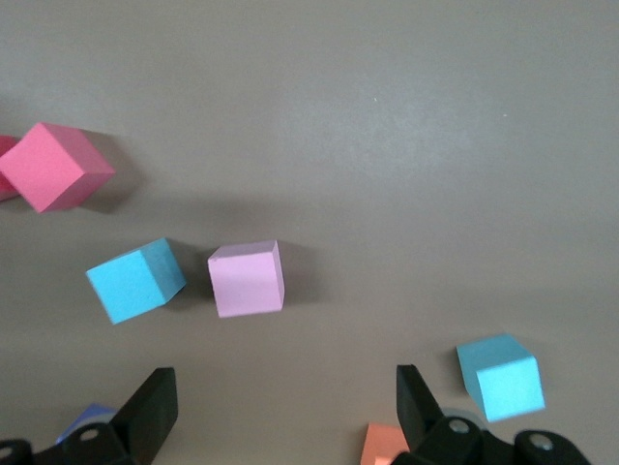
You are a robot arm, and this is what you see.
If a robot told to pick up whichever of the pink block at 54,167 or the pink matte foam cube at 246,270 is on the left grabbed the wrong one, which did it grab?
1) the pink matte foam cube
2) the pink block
1
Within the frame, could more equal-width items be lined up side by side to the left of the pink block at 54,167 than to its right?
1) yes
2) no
2
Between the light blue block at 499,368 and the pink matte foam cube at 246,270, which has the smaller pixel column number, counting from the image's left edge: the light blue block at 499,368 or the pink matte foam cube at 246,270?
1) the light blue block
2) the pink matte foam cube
2
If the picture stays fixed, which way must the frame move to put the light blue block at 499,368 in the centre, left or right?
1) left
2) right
2
